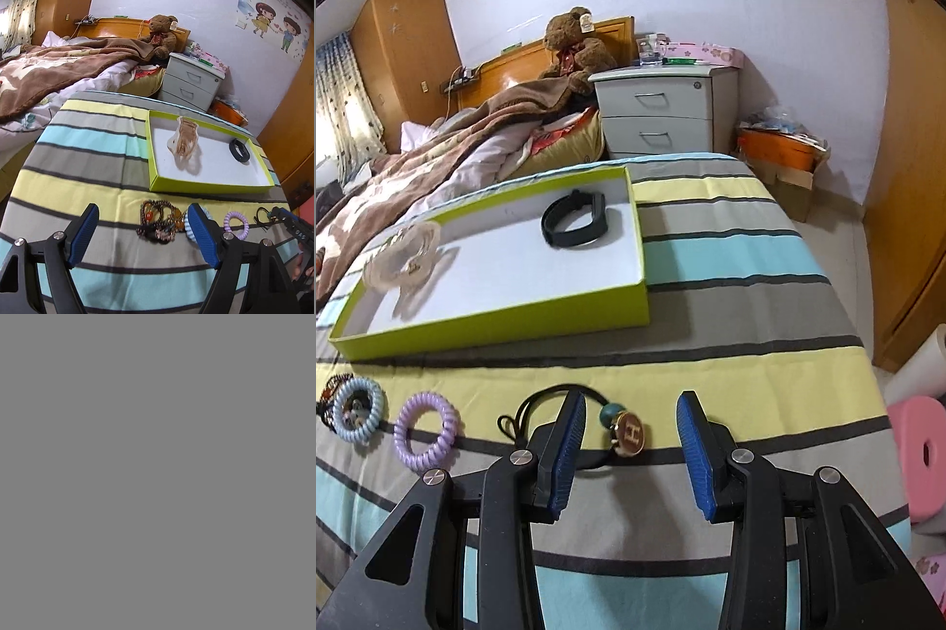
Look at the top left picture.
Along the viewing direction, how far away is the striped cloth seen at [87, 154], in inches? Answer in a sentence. In camera coordinates, the striped cloth seen at [87, 154] has a depth of 7.8 inches.
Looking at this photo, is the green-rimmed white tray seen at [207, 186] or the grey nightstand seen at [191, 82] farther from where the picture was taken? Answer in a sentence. Seen from the camera, of the green-rimmed white tray seen at [207, 186] and the grey nightstand seen at [191, 82] the further one is the grey nightstand.
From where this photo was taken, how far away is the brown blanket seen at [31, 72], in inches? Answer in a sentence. Along the camera's viewing axis, the brown blanket seen at [31, 72] is 16.1 inches out.
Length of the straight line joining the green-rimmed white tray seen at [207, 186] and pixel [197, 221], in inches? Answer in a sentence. The real-world distance between the green-rimmed white tray seen at [207, 186] and pixel [197, 221] is approximately 4.2 inches.
